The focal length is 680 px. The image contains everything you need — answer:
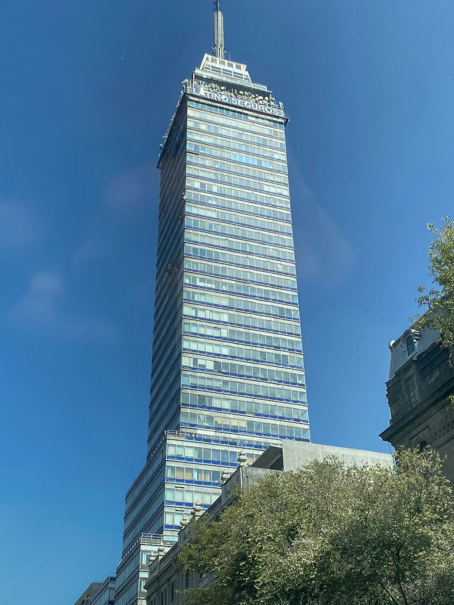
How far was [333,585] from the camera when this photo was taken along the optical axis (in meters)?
29.4

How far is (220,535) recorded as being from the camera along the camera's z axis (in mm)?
36612

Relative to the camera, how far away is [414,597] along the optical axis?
28.2 m

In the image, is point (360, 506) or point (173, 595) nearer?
point (360, 506)

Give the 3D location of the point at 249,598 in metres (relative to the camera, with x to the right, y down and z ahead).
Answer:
(1.07, 14.03, 32.78)

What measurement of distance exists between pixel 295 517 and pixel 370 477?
4107mm

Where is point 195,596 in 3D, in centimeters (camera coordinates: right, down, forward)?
(-173, 1607, 3779)

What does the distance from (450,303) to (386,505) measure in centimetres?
924

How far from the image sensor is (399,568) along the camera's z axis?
89.7 ft

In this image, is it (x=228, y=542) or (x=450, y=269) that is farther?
(x=228, y=542)

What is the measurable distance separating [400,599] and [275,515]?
6927 millimetres

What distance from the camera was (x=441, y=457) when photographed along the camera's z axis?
35451 mm

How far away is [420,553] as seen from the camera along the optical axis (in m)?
27.1

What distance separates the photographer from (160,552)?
6683cm

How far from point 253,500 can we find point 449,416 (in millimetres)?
11001

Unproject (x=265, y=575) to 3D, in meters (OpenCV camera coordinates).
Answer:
(1.73, 12.23, 31.02)

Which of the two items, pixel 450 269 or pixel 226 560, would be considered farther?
pixel 226 560

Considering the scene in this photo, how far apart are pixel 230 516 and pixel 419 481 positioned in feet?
36.7

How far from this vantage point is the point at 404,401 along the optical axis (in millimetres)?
39648

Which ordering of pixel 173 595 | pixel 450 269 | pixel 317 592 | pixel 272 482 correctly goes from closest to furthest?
pixel 450 269, pixel 317 592, pixel 272 482, pixel 173 595

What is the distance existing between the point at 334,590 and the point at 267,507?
5901 millimetres

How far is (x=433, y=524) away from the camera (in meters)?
28.2

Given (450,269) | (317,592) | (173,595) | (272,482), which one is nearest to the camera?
(450,269)
